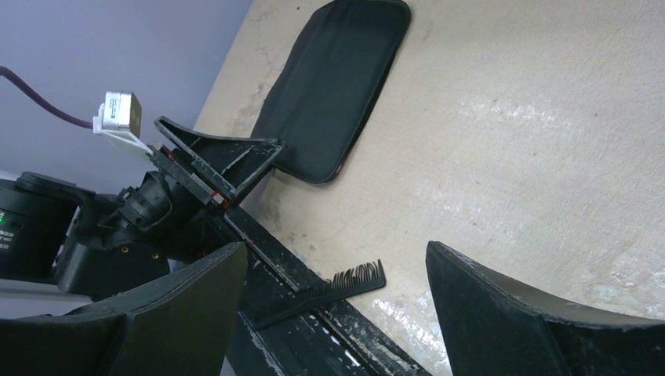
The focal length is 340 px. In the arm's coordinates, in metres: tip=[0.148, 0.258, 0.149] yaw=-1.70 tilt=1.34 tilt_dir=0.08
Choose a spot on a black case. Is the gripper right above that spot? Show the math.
Black case: at (321, 97)
Going straight down, the gripper lands at: (463, 292)
Error right in the image: about -0.115 m
Error up in the image: about 0.224 m
Image right, in the arm's axes = (cos(yaw), sin(yaw)) = (cos(-1.70), sin(-1.70)) = (-0.129, -0.992)
Image up, in the arm's axes = (-sin(yaw), cos(yaw)) = (0.992, -0.129)
Move = error right * image right + error up * image up = -0.115 * (-0.129, -0.992) + 0.224 * (0.992, -0.129) = (0.237, 0.085) m
New position = tip + move = (0.148, 0.258) + (0.237, 0.085) = (0.385, 0.343) m
Length of the move = sqrt(0.237^2 + 0.085^2) = 0.252 m
Lined up (within 0.02 m)? 0.252 >= 0.02, so no
